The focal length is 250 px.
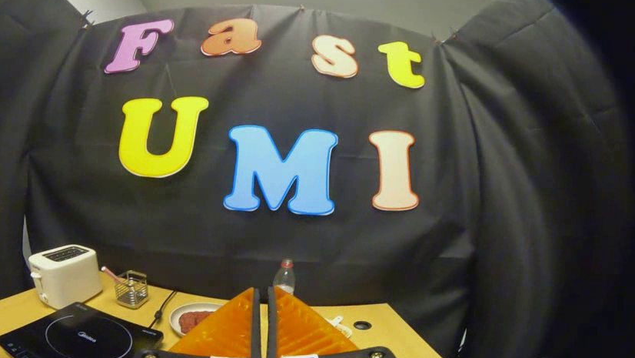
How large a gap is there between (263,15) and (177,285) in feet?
4.001

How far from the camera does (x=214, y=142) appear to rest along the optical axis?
713 mm

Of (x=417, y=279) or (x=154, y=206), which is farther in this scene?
(x=417, y=279)

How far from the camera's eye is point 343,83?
818 millimetres

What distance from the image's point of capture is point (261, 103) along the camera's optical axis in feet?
2.475

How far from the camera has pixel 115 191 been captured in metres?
0.622

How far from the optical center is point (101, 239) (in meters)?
0.589

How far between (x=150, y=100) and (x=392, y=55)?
967 mm

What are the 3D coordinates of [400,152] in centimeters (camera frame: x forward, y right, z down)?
(81.4, 28.8, -10.4)

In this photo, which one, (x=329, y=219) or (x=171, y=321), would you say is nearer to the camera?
(x=171, y=321)

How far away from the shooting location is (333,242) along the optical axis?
74.7cm

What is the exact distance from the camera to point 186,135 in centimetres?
69.0

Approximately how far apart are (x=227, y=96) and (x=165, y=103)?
222 mm

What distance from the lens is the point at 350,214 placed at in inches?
30.13

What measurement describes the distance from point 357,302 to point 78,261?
2.824 ft

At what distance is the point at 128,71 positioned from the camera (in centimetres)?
66.5

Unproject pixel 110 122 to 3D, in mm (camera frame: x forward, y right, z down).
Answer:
(633, -726, -248)

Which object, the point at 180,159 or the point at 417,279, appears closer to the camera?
the point at 180,159

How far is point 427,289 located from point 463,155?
55.4cm

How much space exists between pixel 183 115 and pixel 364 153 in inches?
23.93

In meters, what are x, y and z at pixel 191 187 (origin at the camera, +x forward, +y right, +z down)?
(0.685, -0.386, 0.028)
